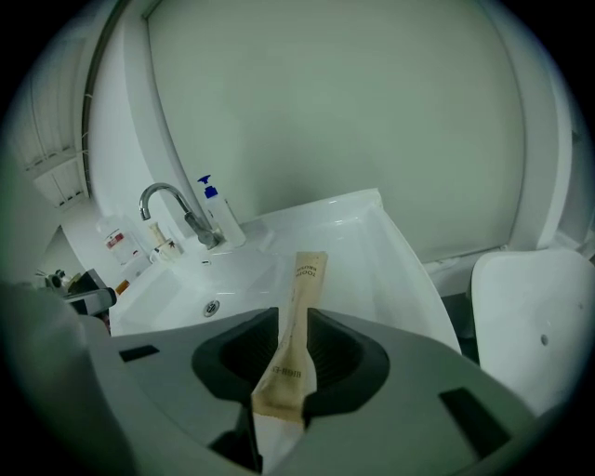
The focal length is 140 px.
[request] Find the depth of the point at (374, 302). [millimeters] Format: JSON
[reply] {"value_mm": 132}
[request] Find the depth of the point at (349, 218). [millimeters] Format: JSON
[reply] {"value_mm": 315}
[request] Find the depth of the point at (321, 168). [millimeters] Format: JSON
[reply] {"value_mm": 423}
[request] Find the depth of the point at (182, 274). [millimeters] Format: JSON
[reply] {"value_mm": 489}
[request] Find the depth of the point at (337, 285). [millimeters] Format: JSON
[reply] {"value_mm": 174}
[request] Find the depth of the point at (379, 260). [millimeters] Format: JSON
[reply] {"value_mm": 178}
[request] Report the depth value at the point at (407, 155). [millimeters] Format: JSON
[reply] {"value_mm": 326}
